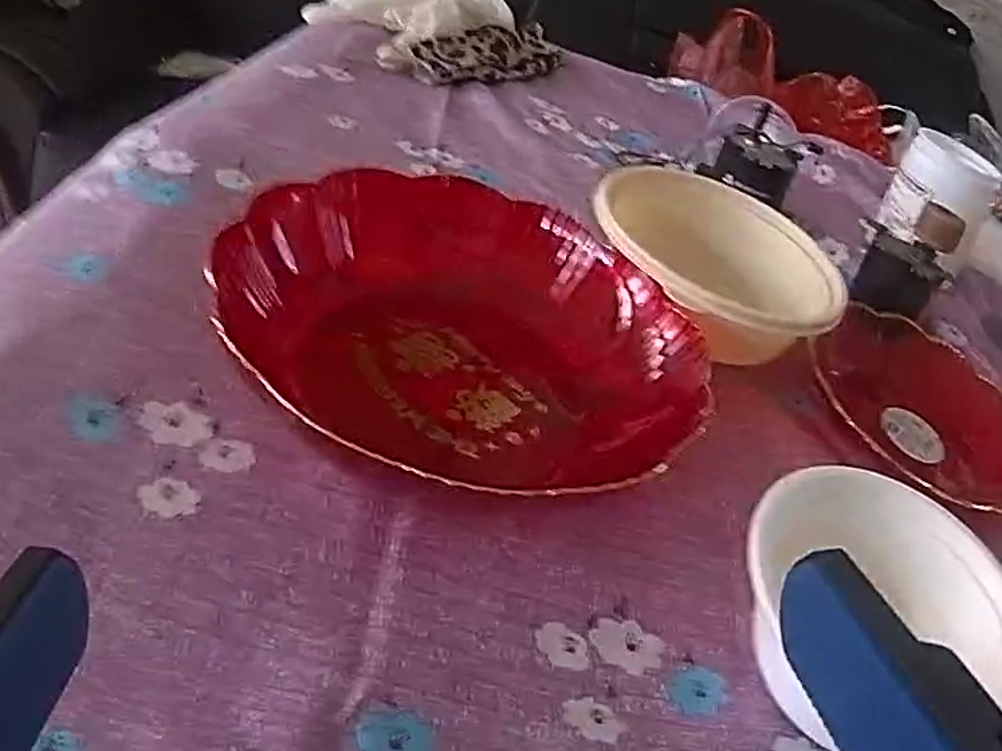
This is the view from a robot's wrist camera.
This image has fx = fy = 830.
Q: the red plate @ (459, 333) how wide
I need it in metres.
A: 0.201 m.
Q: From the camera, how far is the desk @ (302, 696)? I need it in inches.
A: 8.4 in.
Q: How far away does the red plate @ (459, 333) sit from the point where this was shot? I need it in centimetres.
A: 37.8 cm.
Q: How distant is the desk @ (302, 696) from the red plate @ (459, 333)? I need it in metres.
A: 0.198 m.
